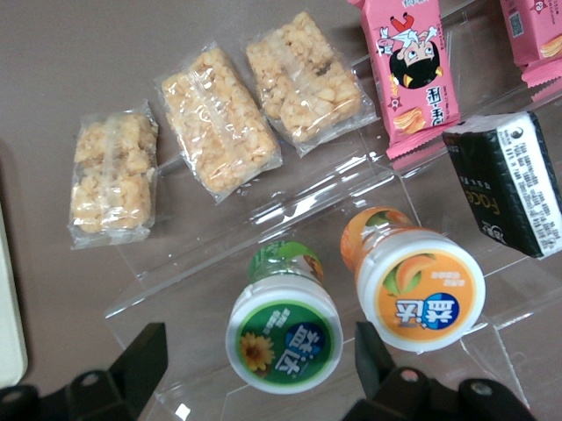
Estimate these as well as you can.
- the white round lid est. width: 0.052 metres.
- the white round lid observed depth: 0.153 metres.
- Euclidean distance the black rectangular packet at pixel (511, 184) to the white round lid at pixel (283, 339): 0.135 metres.
